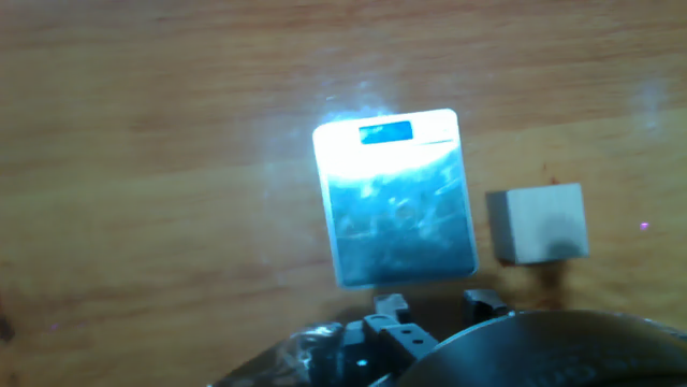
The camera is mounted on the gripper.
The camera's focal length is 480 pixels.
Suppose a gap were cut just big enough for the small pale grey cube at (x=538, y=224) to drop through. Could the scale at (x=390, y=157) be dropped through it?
no
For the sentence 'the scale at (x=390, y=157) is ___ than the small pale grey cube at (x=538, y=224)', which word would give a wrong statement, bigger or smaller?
smaller
